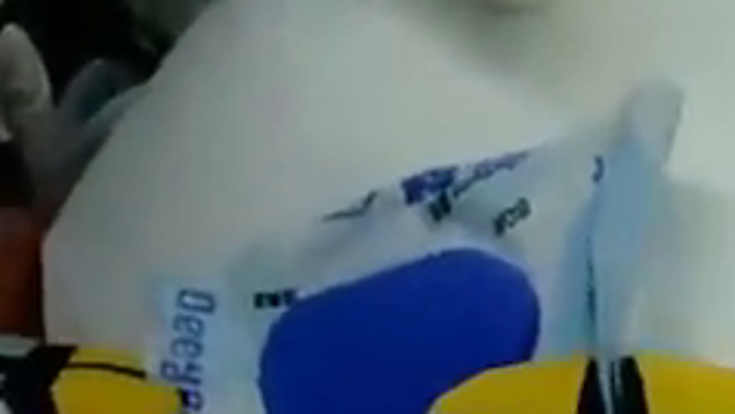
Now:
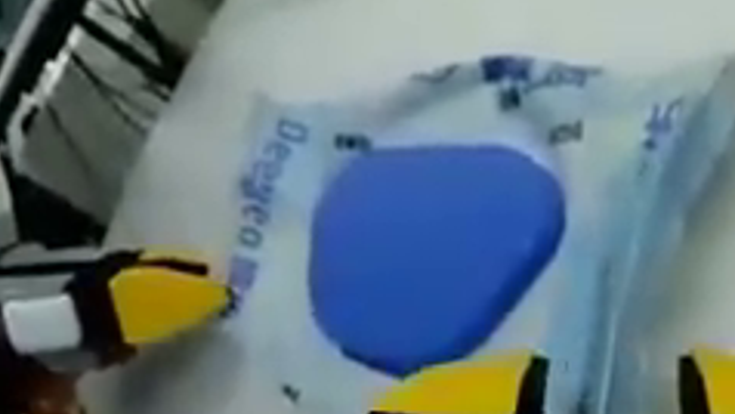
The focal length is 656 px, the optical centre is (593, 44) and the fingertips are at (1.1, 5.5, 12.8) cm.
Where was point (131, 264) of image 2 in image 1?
[70, 364]
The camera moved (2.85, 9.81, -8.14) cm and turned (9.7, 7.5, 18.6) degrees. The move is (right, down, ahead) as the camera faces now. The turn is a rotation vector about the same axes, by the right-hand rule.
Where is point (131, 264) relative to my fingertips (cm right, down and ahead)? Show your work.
Match in image 1: (70, 364)
Lens distortion: too large to triangulate
Estimated depth ~ 20.6 cm
Right of the camera ~ -18.7 cm
Down from the camera ~ 8.9 cm
Offset = (right, down, depth) - fingertips = (-18.7, 8.9, 20.6) - (1.1, 5.5, 12.8) = (-19.8, 3.4, 7.8) cm
Between the fingers? no
